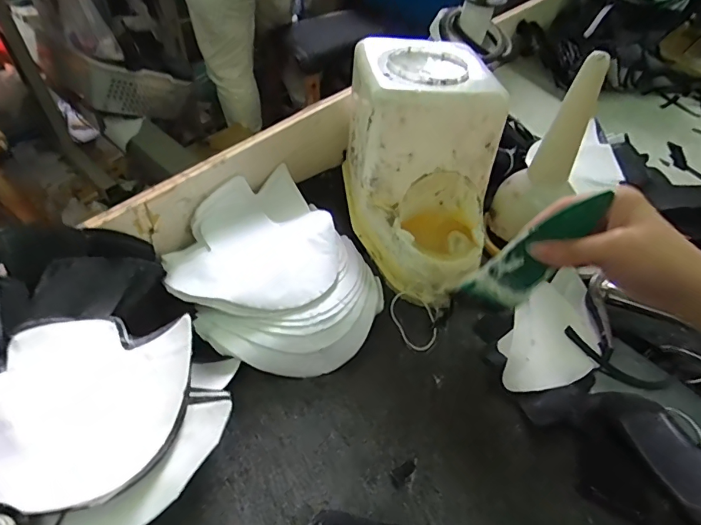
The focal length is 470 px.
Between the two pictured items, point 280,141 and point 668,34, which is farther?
point 668,34

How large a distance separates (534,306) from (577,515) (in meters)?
0.183

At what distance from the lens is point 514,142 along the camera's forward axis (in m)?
0.627

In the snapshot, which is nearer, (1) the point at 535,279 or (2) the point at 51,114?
(1) the point at 535,279

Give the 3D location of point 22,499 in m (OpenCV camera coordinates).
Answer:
(-0.189, 0.136, 0.271)

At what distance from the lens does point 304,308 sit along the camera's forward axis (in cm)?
40.5

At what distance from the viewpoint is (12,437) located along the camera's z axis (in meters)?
0.297

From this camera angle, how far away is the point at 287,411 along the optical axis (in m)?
0.379

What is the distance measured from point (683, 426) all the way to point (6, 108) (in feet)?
6.041

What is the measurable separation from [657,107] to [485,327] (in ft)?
1.888

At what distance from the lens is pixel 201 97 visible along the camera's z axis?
6.296 feet

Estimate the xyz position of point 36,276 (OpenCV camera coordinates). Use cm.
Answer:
(-25.1, 1.1, 37.6)

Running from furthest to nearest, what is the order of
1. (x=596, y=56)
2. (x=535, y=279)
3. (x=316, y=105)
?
1. (x=316, y=105)
2. (x=596, y=56)
3. (x=535, y=279)

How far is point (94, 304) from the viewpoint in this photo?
397 mm

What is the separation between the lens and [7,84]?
1.458 m

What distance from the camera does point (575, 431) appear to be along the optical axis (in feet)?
1.251

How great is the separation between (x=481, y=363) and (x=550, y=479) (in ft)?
0.341

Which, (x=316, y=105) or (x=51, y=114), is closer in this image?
(x=316, y=105)

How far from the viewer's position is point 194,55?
162.2cm

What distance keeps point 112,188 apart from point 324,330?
4.619 feet

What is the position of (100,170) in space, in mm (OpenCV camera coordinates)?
(-858, -318, 1615)

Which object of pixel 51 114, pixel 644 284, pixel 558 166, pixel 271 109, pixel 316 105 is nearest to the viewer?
pixel 644 284

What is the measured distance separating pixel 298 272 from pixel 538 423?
0.239m
